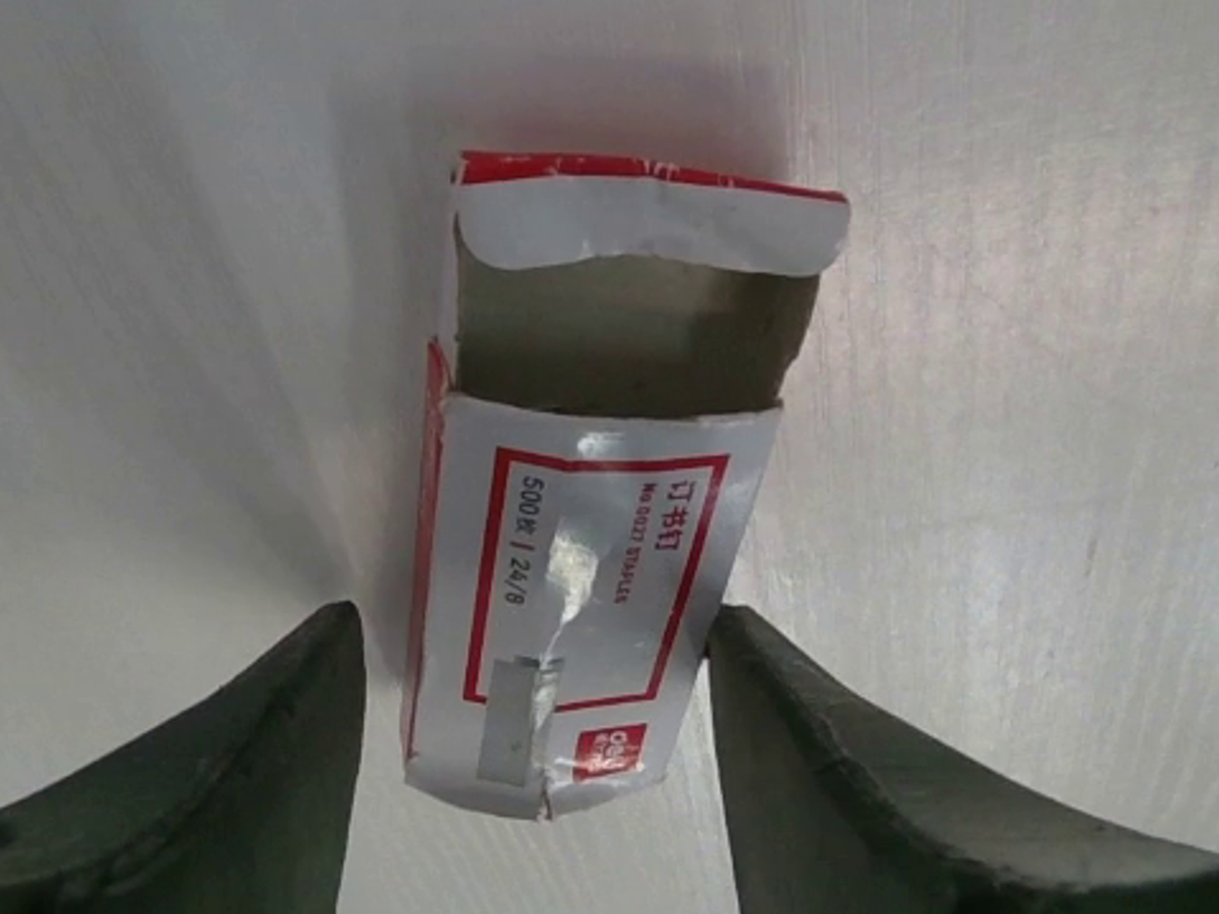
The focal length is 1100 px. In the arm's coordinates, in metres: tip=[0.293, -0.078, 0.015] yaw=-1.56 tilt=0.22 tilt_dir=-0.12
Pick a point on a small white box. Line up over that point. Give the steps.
Small white box: at (634, 266)
Spot straight below the gripper: (535, 625)
Gap right in the image ≈ 0.011 m
Gap up in the image ≈ 0.056 m
Image right, in the arm's axes = (cos(yaw), sin(yaw)) = (cos(-1.56), sin(-1.56)) = (0.011, -1.000)
Image up, in the arm's axes = (-sin(yaw), cos(yaw)) = (1.000, 0.011)
Move = gap right * image right + gap up * image up = 0.011 * (0.011, -1.000) + 0.056 * (1.000, 0.011) = (0.056, -0.010) m
Goal = tip + move = (0.293, -0.078) + (0.056, -0.010) = (0.349, -0.088) m
Length of the move = sqrt(0.056^2 + (-0.010)^2) = 0.057 m
Lined up before the move (within 0.02 m)? 0.057 >= 0.02, so no
